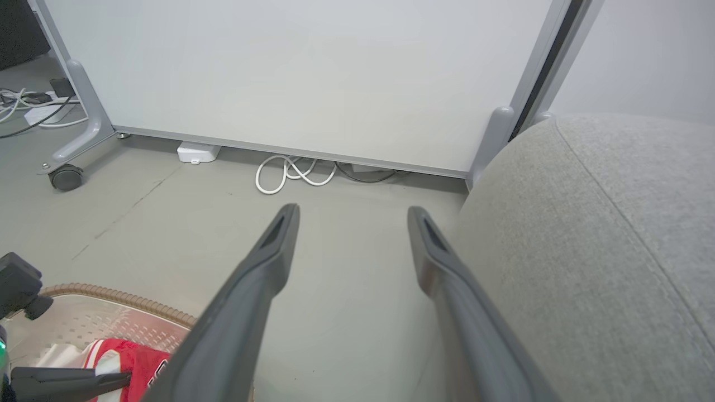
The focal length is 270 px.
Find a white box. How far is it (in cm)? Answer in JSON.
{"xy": [194, 152], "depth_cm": 72.1}
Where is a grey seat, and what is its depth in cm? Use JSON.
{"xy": [584, 239], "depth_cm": 16.7}
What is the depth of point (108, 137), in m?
0.705
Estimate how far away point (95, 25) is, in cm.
54.0
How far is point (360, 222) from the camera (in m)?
0.606
